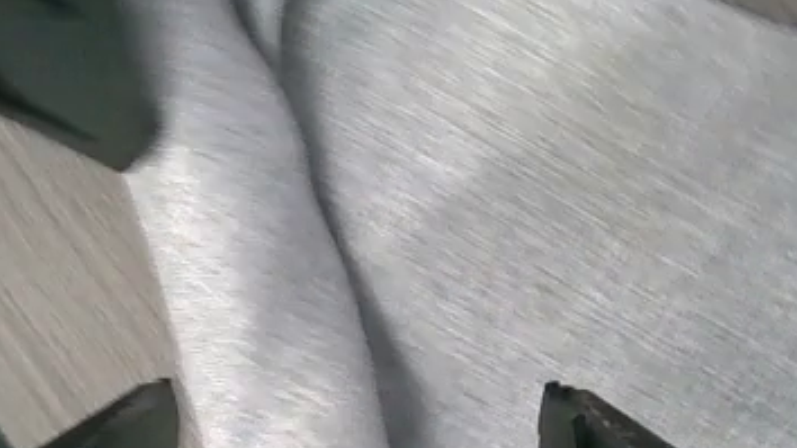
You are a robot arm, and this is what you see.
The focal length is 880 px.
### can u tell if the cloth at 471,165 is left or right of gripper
right

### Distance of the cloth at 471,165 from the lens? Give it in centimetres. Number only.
21.3

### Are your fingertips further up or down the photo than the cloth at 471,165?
down

